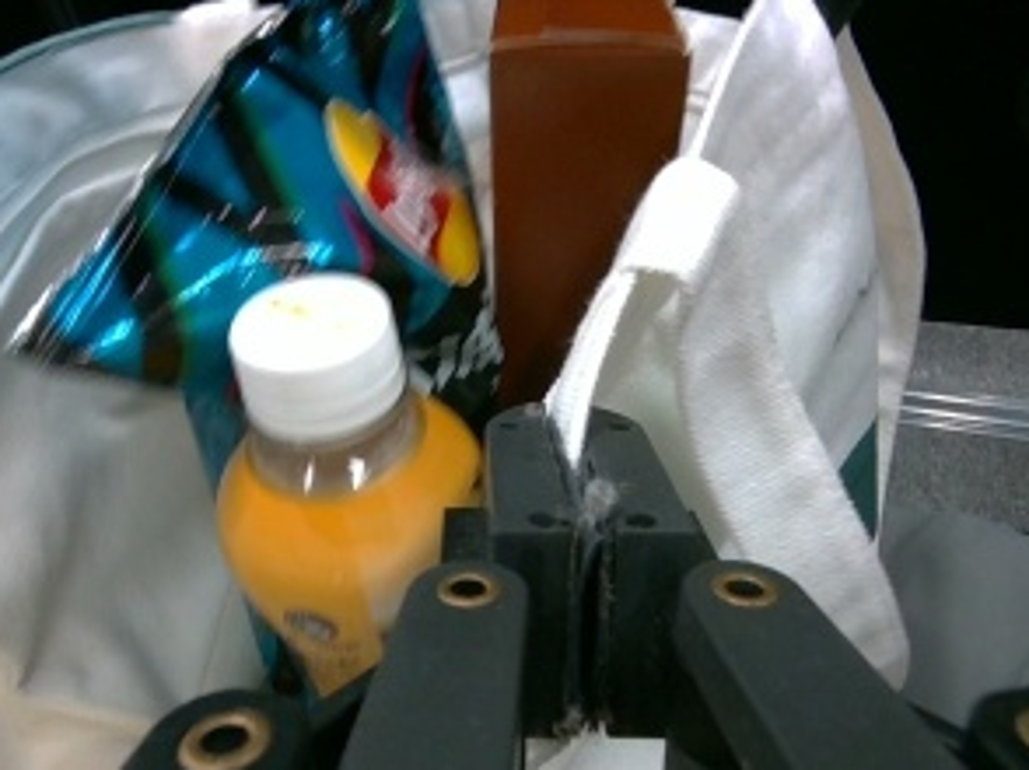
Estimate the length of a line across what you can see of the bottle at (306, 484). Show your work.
Physical span ≈ 5.3 cm
Edges: (222, 537), (440, 403)
Span in pixels = √((440 − 222)² + (537 − 403)²) = 256 px
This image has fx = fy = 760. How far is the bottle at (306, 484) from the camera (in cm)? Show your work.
Distance = focal length × physical span ÷ span in pixels = 760 × 5.3 ÷ 256 = 15.7 cm
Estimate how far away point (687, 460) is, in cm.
13.1
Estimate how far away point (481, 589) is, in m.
0.07
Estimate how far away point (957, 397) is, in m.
1.03
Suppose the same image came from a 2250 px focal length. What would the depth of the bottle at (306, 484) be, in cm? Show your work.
Distance = focal length × physical span ÷ span in pixels = 2250 × 5.3 ÷ 256 = 46.6 cm
